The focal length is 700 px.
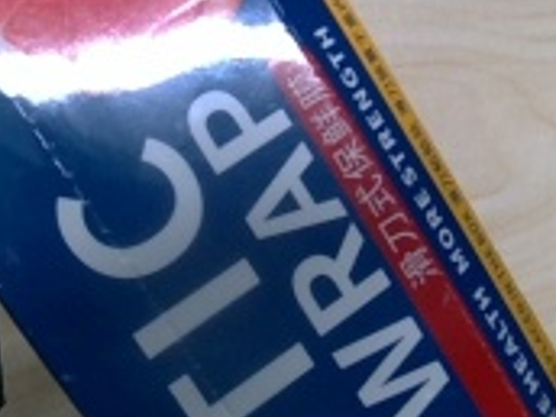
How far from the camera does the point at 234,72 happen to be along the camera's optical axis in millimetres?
68

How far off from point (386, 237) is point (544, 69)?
0.349 ft

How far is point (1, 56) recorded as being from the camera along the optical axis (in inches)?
2.39

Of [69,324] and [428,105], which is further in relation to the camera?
[428,105]

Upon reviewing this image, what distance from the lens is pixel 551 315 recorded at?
156 mm

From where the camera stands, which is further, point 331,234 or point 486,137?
point 486,137

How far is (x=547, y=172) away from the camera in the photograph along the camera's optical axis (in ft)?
0.521

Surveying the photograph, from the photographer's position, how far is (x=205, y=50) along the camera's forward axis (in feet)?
0.219

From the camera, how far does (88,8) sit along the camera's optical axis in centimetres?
6.4

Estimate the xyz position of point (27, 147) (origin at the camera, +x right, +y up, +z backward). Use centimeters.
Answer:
(-2.2, 0.5, -6.1)

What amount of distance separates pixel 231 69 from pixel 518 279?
4.18 inches

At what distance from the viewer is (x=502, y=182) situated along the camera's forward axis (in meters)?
0.154

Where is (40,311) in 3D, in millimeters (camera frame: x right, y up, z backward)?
(-21, -9, -61)

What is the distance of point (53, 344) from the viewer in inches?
2.40

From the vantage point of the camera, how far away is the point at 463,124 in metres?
0.151

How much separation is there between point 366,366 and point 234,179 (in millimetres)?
23

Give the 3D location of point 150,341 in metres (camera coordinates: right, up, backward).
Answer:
(-0.012, -0.012, -0.064)

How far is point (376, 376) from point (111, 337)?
0.027 m

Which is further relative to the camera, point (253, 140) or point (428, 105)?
point (428, 105)

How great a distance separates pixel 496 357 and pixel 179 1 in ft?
0.159
